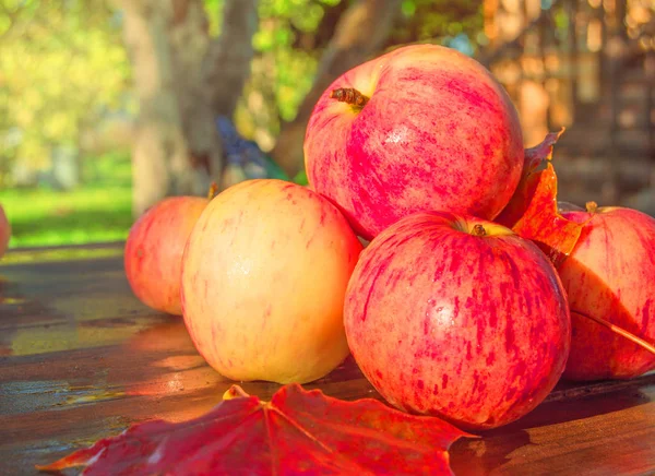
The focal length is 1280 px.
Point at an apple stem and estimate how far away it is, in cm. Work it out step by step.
Pixel: (349, 96)
Endpoints: (330, 93), (367, 100)
Size in the image = √((367 − 330)² + (100 − 93)²) = 38 px
True size ≈ 1.4 cm
Distance from the camera = focal length × true size ÷ size in the image = 1280 × 1.4 ÷ 38 = 47.2 cm
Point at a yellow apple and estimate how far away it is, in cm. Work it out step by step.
Pixel: (269, 282)
Endpoints: (266, 380), (271, 179)
Size in the image = √((271 − 266)² + (380 − 179)²) = 201 px
True size ≈ 7.3 cm
Distance from the camera = focal length × true size ÷ size in the image = 1280 × 7.3 ÷ 201 = 46.5 cm
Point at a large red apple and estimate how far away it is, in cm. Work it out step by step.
Pixel: (457, 319)
Endpoints: (357, 264), (558, 378)
Size in the image = √((558 − 357)² + (378 − 264)²) = 231 px
True size ≈ 7.4 cm
Distance from the camera = focal length × true size ÷ size in the image = 1280 × 7.4 ÷ 231 = 41.0 cm
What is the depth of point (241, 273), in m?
0.456
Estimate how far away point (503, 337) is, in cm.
40.5
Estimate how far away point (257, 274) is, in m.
0.454
